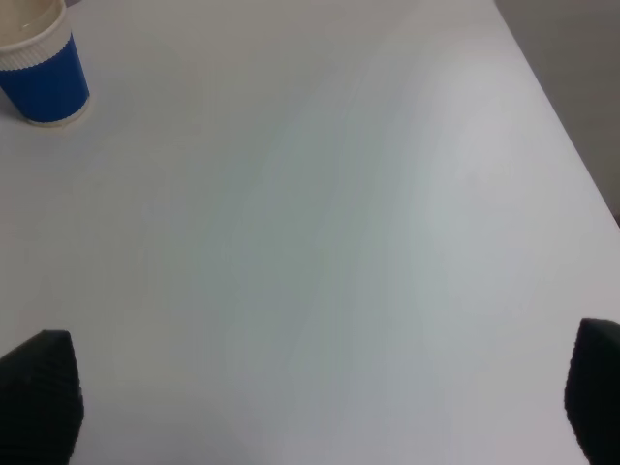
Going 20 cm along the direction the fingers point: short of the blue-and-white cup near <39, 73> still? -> yep
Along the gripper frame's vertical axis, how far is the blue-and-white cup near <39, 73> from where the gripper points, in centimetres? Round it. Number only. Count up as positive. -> 2
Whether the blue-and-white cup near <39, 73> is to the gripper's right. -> nope
